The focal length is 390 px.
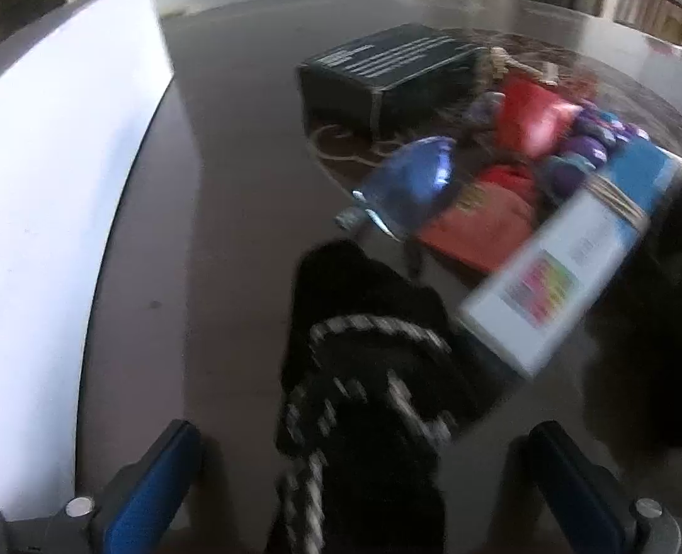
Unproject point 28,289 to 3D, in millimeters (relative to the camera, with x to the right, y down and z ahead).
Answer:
(-107, 1, 101)

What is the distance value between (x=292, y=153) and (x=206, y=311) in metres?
0.095

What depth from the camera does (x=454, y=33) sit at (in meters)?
0.309

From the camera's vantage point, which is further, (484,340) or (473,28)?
(473,28)

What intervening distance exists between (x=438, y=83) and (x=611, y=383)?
15.5 centimetres

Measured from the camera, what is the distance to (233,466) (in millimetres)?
106

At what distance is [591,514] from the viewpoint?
0.058m

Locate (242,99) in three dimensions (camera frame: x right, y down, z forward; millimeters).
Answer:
(-66, -118, 233)

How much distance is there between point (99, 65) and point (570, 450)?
25.3cm

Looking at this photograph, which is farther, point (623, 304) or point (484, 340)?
point (623, 304)

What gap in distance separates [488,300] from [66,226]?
0.159 meters

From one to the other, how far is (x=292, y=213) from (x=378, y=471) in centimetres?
11.8

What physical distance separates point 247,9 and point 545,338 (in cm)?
51.3

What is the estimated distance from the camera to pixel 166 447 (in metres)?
0.087

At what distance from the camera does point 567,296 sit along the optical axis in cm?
9.7

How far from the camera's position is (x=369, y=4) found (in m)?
0.381

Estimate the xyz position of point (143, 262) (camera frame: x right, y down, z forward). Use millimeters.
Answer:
(-87, -8, 156)

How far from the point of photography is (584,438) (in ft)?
0.334

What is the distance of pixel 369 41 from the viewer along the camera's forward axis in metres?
0.178

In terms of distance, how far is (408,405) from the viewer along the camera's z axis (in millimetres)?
79

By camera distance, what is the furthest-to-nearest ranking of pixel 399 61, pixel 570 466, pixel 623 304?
1. pixel 399 61
2. pixel 623 304
3. pixel 570 466

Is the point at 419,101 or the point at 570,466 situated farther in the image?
the point at 419,101

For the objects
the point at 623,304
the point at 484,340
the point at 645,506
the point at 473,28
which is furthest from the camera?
the point at 473,28
